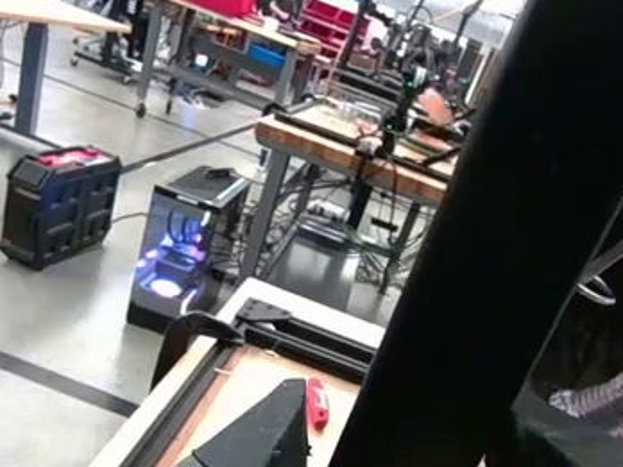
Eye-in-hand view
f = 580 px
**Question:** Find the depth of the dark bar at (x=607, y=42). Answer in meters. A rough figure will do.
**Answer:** 0.07

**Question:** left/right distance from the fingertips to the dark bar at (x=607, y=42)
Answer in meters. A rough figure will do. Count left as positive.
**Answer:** -0.02

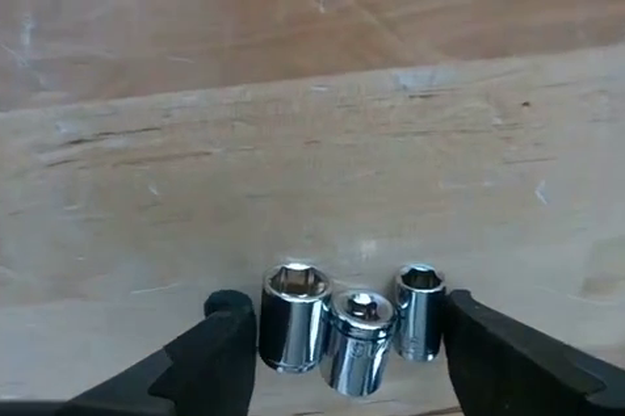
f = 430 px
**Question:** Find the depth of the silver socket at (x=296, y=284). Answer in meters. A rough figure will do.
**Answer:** 0.10

